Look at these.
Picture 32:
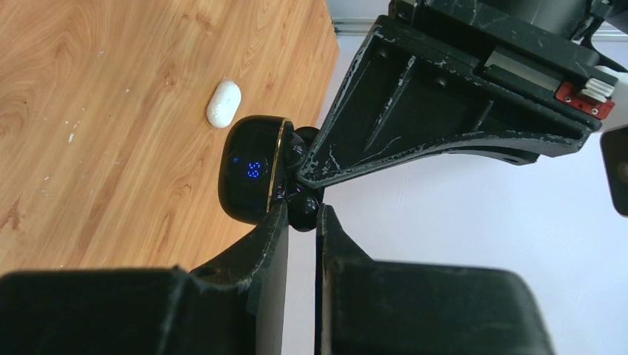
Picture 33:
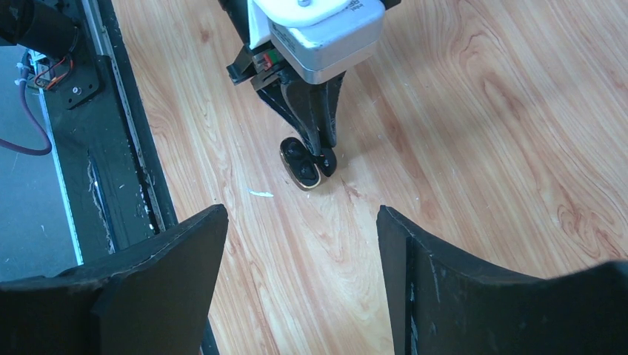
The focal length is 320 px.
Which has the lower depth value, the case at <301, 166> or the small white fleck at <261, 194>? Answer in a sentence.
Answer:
Between the case at <301, 166> and the small white fleck at <261, 194>, the one more in the foreground is the case.
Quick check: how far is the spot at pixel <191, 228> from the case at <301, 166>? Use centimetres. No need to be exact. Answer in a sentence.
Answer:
The distance of the spot at pixel <191, 228> from the case at <301, 166> is about 19 cm.
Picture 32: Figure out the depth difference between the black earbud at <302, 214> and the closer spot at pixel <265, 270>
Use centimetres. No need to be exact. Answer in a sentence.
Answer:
The additional distance from the camera to the black earbud at <302, 214>, beyond the spot at pixel <265, 270>, is 8 cm.
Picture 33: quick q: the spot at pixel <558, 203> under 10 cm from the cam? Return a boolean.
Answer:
false
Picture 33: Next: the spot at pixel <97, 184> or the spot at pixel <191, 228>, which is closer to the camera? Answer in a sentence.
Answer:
Between the spot at pixel <191, 228> and the spot at pixel <97, 184>, the nearer to the camera turns out to be the spot at pixel <191, 228>.
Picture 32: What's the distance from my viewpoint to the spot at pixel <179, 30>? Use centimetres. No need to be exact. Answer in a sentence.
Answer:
The scene depth at the spot at pixel <179, 30> is 36 cm.
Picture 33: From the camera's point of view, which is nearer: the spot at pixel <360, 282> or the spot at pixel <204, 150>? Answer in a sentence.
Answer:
Between the spot at pixel <360, 282> and the spot at pixel <204, 150>, the one closer to the camera is the spot at pixel <360, 282>.
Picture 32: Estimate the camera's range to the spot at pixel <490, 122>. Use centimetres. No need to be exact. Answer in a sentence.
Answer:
Relative to the camera, the spot at pixel <490, 122> sits at a depth of 14 cm.
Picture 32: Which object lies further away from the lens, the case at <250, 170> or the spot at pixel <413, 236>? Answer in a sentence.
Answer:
Of the case at <250, 170> and the spot at pixel <413, 236>, the more distant from the viewpoint is the spot at pixel <413, 236>.
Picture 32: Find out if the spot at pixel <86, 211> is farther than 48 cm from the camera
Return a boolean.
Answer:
false
